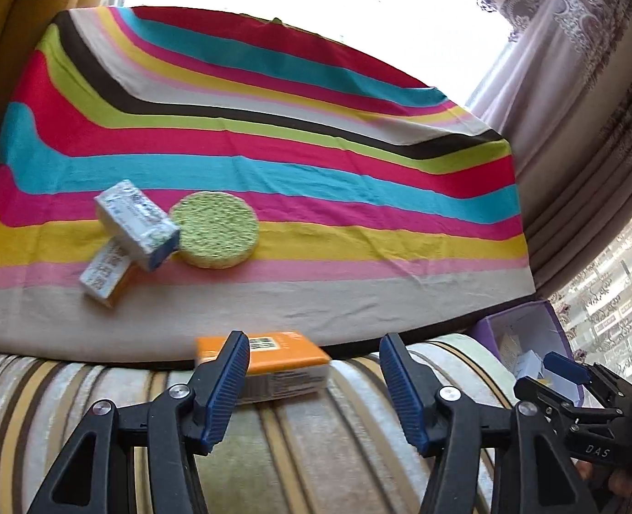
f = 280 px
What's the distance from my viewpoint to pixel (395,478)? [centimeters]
about 10.9cm
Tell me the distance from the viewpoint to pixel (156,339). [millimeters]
about 164mm
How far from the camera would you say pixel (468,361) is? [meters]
about 0.209m
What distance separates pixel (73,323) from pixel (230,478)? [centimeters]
about 14.9cm
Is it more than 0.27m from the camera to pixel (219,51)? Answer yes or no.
yes
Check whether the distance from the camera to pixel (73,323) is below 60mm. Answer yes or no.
no
